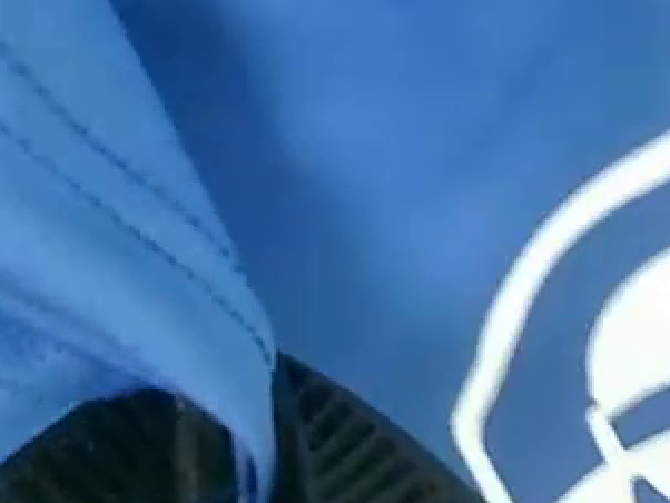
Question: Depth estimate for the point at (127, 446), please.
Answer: roughly 0.112m

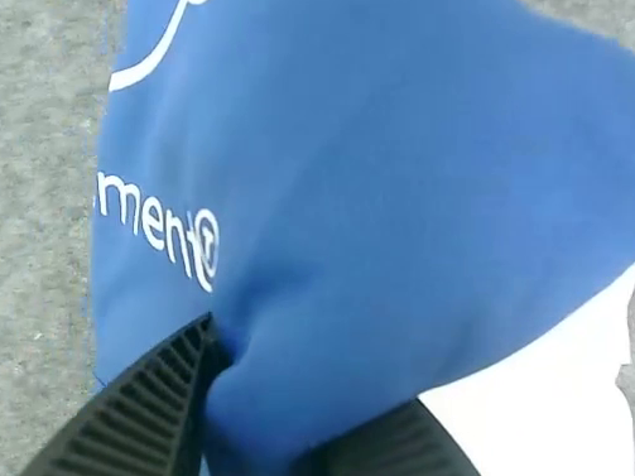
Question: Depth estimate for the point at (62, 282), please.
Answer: roughly 0.220m

